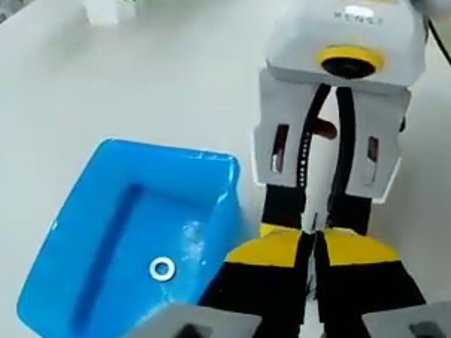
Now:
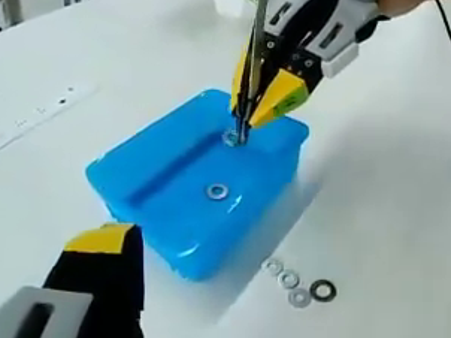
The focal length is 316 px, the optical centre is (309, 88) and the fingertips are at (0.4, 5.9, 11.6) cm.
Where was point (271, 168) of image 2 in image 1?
[210, 217]
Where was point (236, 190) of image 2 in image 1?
[183, 261]
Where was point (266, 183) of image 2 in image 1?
[212, 238]
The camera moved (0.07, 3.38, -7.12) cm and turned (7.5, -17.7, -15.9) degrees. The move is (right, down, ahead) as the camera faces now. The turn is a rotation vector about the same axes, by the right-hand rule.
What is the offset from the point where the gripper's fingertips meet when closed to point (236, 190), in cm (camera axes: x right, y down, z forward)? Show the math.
Same point in image 1: (183, 261)
Lens distortion: too large to triangulate
Depth ≈ 27.0 cm
Right of the camera ≈ -6.6 cm
Down from the camera ≈ 9.3 cm
From the fingertips = (right, down, depth) − fingertips = (-6.6, 9.3, 27.0) − (0.4, 5.9, 11.6) = (-7.0, 3.4, 15.4) cm
Between the fingers? no
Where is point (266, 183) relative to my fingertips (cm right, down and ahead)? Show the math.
Same point in image 1: (212, 238)
Lens distortion: too large to triangulate
Depth ≈ 24.0 cm
Right of the camera ≈ -3.4 cm
Down from the camera ≈ 7.5 cm
From the fingertips = (right, down, depth) − fingertips = (-3.4, 7.5, 24.0) − (0.4, 5.9, 11.6) = (-3.8, 1.6, 12.4) cm
Between the fingers? no
